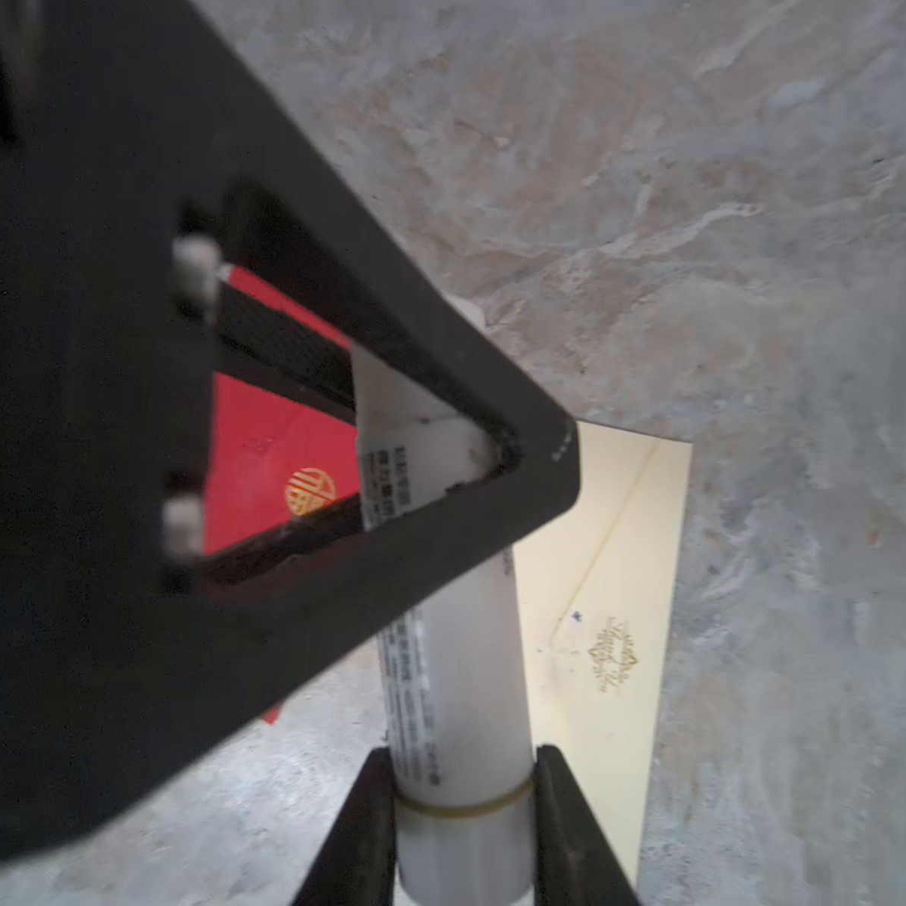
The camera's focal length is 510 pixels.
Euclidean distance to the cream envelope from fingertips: 7.4 inches.
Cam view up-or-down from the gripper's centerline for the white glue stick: Up.
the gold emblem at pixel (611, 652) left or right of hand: Right.
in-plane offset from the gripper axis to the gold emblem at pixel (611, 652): Right: 3.3 inches and down: 4.0 inches.
